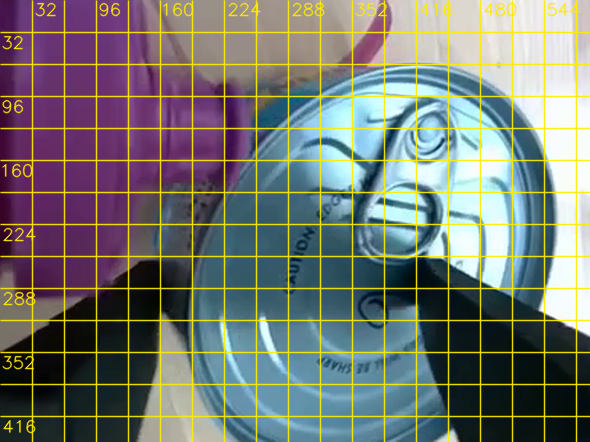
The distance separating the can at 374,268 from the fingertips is 0.021 metres.
